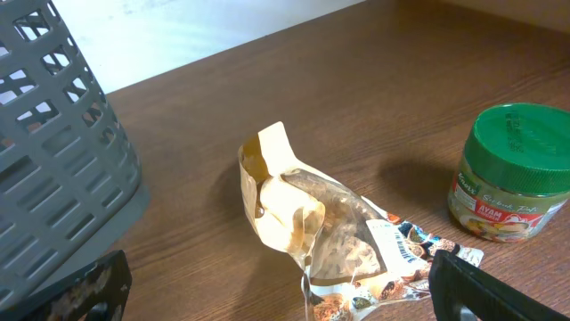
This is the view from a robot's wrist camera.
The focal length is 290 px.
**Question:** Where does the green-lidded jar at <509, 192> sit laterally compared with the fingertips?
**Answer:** From here, 14.5 cm right.

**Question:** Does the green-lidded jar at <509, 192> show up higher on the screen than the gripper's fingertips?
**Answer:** Yep.

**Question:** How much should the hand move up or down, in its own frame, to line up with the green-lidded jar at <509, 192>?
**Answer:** Move the gripper 2.4 cm down.

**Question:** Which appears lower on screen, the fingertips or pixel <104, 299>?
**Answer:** In the photo, pixel <104, 299> appears lower than the fingertips.

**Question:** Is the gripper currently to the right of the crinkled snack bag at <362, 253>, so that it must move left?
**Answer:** Nope.

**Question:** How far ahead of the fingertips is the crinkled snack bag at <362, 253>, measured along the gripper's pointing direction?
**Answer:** Approx. 7.5 cm.

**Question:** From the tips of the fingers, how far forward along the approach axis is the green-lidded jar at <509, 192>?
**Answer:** It's 8.7 cm.

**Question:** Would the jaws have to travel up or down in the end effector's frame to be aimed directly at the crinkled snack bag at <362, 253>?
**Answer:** Go down.

